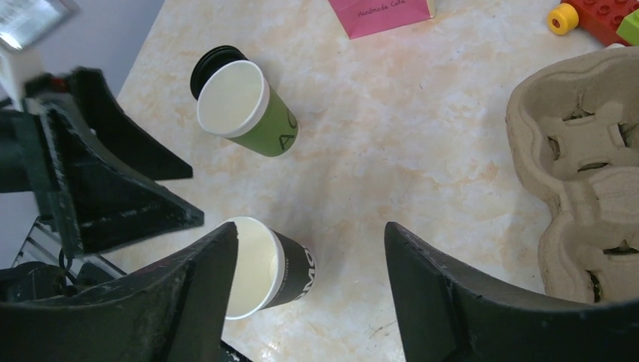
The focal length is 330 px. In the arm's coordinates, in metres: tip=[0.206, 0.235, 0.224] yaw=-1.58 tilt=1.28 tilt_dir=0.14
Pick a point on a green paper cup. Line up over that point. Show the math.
Green paper cup: pixel (245, 115)
Spot straight below the gripper: (403, 274)
Gap right in the picture ≈ -0.131 m
Gap up in the picture ≈ 0.160 m
Picture right, in the arm's axes = (cos(yaw), sin(yaw)) = (cos(-1.58), sin(-1.58)) = (-0.009, -1.000)
Picture up, in the arm's axes = (-sin(yaw), cos(yaw)) = (1.000, -0.009)
Move = gap right × picture right + gap up × picture up = -0.131 × (-0.009, -1.000) + 0.160 × (1.000, -0.009) = (0.161, 0.130) m
Target = tip + move = (0.206, 0.235) + (0.161, 0.130) = (0.367, 0.365) m
Distance to move = √(0.161² + 0.130²) = 0.207 m
Lined up before the move (within 0.02 m)? 0.207 ≥ 0.02, so no
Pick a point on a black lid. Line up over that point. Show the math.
Black lid: pixel (222, 54)
Spot straight below the gripper: (403, 274)
Gap right in the picture ≈ -0.217 m
Gap up in the picture ≈ 0.308 m
Picture right, in the arm's axes = (cos(yaw), sin(yaw)) = (cos(-1.58), sin(-1.58)) = (-0.009, -1.000)
Picture up, in the arm's axes = (-sin(yaw), cos(yaw)) = (1.000, -0.009)
Move = gap right × picture right + gap up × picture up = -0.217 × (-0.009, -1.000) + 0.308 × (1.000, -0.009) = (0.310, 0.214) m
Target = tip + move = (0.206, 0.235) + (0.310, 0.214) = (0.516, 0.449) m
Distance to move = √(0.310² + 0.214²) = 0.377 m
Lined up before the move (within 0.02 m)? 0.377 ≥ 0.02, so no
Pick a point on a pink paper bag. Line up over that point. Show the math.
Pink paper bag: pixel (367, 16)
Spot straight below the gripper: (403, 274)
Gap right in the picture ≈ -0.008 m
Gap up in the picture ≈ 0.305 m
Picture right, in the arm's axes = (cos(yaw), sin(yaw)) = (cos(-1.58), sin(-1.58)) = (-0.009, -1.000)
Picture up, in the arm's axes = (-sin(yaw), cos(yaw)) = (1.000, -0.009)
Move = gap right × picture right + gap up × picture up = -0.008 × (-0.009, -1.000) + 0.305 × (1.000, -0.009) = (0.305, 0.005) m
Target = tip + move = (0.206, 0.235) + (0.305, 0.005) = (0.511, 0.240) m
Distance to move = √(0.305² + 0.005²) = 0.305 m
Lined up before the move (within 0.02 m)? 0.305 ≥ 0.02, so no
